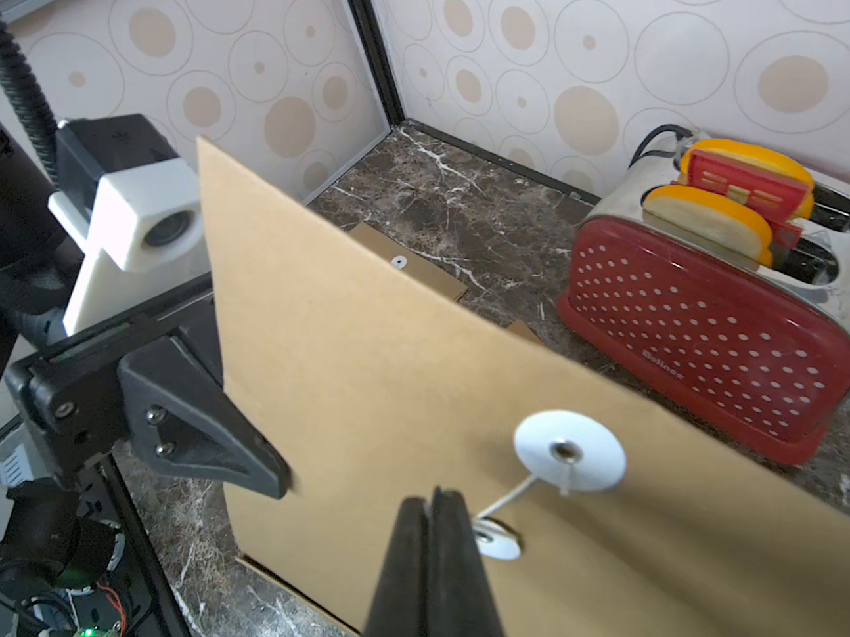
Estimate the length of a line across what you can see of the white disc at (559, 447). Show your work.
Physical size ≈ 2.3 cm
Endpoints: (515, 434), (625, 467)
Size in pixels = sqrt((625 - 515)^2 + (467 - 434)^2) = 115 px
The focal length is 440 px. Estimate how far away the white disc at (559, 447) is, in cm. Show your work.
Distance from the camera = focal length * physical size / size in pixels = 440 * 2.3 / 115 = 8.8 cm
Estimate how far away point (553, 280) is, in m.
0.616
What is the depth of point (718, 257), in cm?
36.2
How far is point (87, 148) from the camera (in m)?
0.147
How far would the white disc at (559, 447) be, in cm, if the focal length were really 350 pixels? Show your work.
Distance from the camera = focal length * physical size / size in pixels = 350 * 2.3 / 115 = 7.0 cm
